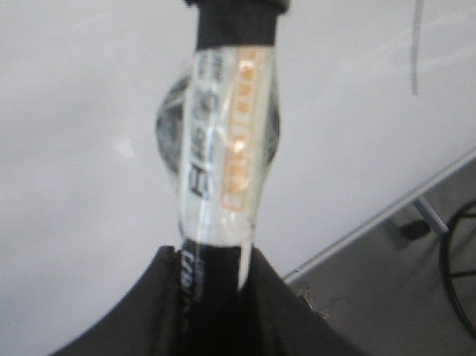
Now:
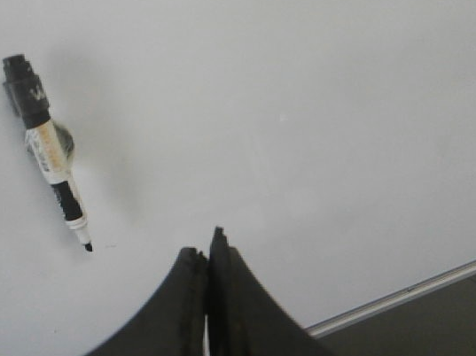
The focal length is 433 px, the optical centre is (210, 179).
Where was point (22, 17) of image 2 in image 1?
out of view
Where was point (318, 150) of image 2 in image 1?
hidden
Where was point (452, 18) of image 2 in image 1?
[350, 3]
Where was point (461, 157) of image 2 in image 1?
[346, 148]
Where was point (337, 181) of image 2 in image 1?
hidden
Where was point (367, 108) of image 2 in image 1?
hidden
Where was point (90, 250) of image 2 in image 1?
out of view
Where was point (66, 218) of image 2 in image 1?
out of view
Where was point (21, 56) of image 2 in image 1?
out of view
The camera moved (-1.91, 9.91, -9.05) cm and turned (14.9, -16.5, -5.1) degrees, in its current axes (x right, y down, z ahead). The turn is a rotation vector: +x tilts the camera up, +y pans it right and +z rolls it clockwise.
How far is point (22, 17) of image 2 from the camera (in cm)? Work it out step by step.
Same point in image 1: out of view, so can't triangulate
Estimated depth ≈ 27.3 cm
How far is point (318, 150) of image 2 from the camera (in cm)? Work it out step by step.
Same point in image 1: hidden, so can't triangulate
Estimated depth ≈ 36.2 cm
